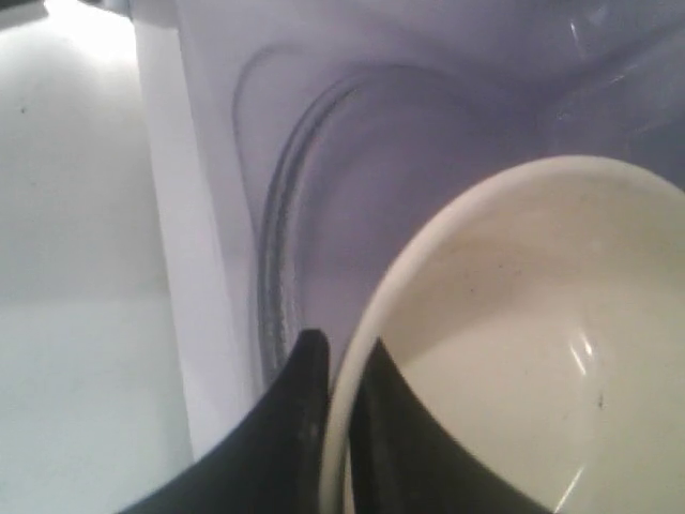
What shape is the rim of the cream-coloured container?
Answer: Round
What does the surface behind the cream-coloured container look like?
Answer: Smooth and purplish-grey, with curved ridges
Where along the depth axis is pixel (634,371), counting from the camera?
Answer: 6.2 inches
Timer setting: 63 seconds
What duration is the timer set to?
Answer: The timer is set to 63 seconds.
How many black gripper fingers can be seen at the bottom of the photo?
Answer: Two
